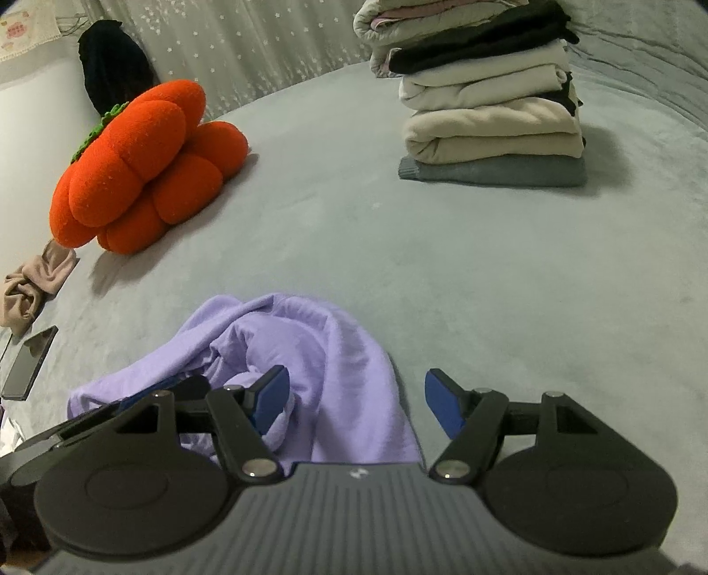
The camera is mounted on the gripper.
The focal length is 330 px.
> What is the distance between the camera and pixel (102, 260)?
54.7 cm
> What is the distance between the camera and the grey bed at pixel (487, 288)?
22.2 cm
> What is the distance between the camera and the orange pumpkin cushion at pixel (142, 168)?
38.4 cm
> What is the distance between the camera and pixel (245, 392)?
9.9 cm
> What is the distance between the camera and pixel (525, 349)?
18.2 cm
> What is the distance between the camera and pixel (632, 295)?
17.2 cm
